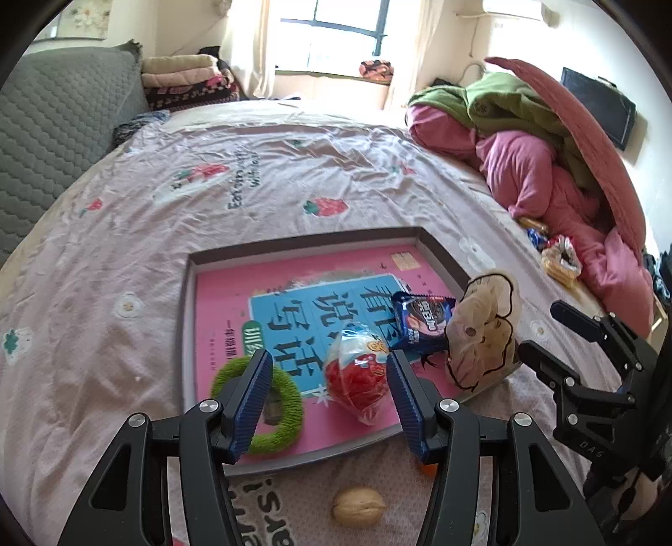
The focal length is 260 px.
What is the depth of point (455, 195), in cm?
50.6
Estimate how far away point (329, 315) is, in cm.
25.5
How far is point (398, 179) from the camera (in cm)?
50.7
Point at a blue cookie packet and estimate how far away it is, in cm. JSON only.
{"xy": [424, 321], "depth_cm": 23.0}
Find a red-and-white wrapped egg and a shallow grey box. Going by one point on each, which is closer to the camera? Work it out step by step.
Red-and-white wrapped egg: pixel (357, 373), depth ≈ 16.1 cm
Shallow grey box: pixel (187, 303), depth ≈ 22.6 cm
Comparison: 16.1 < 22.6
Closer to the camera: red-and-white wrapped egg
